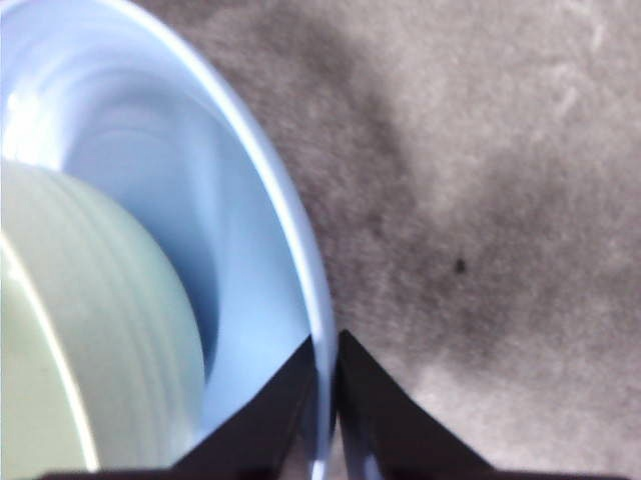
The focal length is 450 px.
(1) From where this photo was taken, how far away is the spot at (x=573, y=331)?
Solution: Depth: 10.4 cm.
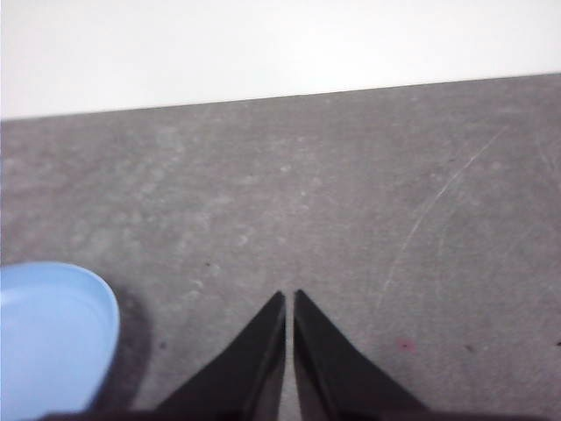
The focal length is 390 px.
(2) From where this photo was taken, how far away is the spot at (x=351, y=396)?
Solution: Depth: 6.9 cm.
